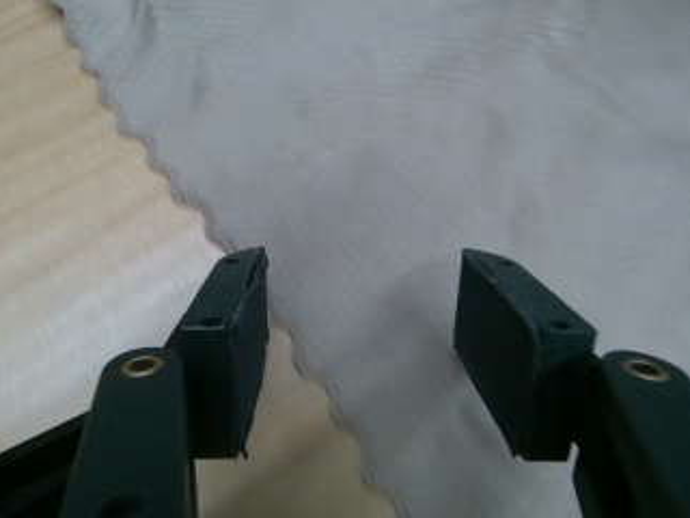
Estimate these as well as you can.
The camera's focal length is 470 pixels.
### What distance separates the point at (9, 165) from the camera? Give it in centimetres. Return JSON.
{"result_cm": 12.1}

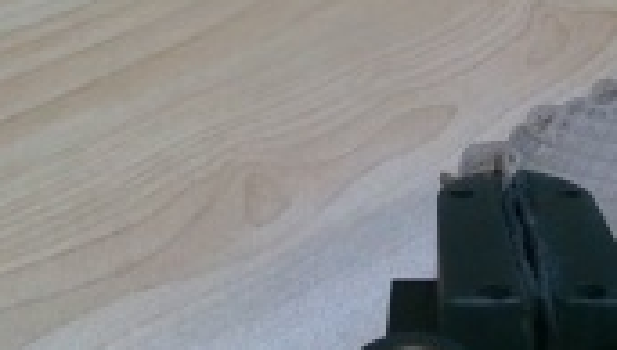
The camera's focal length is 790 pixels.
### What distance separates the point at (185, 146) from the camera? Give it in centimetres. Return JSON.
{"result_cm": 21.0}

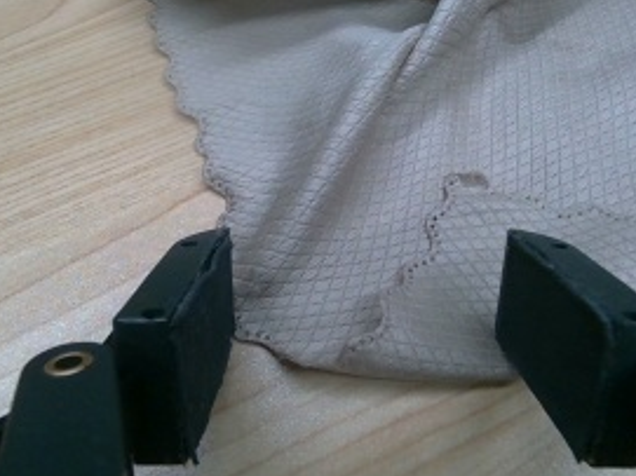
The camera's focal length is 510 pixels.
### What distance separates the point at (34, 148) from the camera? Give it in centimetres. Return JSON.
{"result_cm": 13.4}

